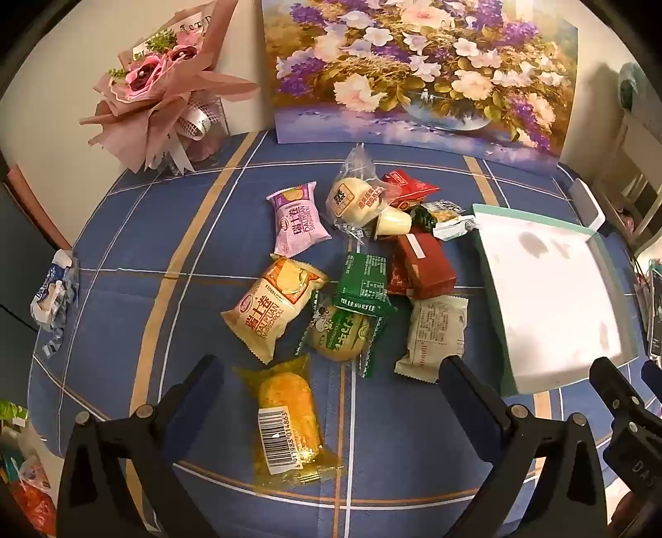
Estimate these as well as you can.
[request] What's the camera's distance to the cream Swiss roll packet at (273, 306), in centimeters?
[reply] About 22 centimeters from the camera.
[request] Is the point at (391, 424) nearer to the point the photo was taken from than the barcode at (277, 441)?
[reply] no
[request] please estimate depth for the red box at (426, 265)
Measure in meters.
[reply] 0.22 meters from the camera.
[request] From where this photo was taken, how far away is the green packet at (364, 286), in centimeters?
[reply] Somewhere near 21 centimeters.
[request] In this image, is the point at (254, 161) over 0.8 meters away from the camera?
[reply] no
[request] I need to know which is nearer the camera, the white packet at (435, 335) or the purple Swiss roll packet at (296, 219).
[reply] Looks like the white packet.
